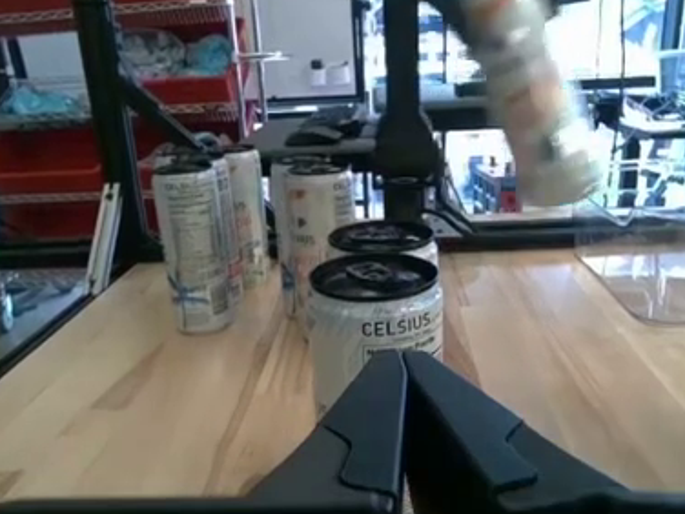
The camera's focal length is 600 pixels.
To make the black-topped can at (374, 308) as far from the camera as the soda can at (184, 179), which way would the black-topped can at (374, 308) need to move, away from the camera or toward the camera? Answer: away from the camera
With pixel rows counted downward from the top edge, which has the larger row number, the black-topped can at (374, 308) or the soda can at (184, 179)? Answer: the black-topped can
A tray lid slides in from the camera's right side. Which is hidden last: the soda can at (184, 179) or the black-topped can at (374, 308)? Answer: the soda can
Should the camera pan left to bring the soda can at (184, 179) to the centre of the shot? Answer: yes
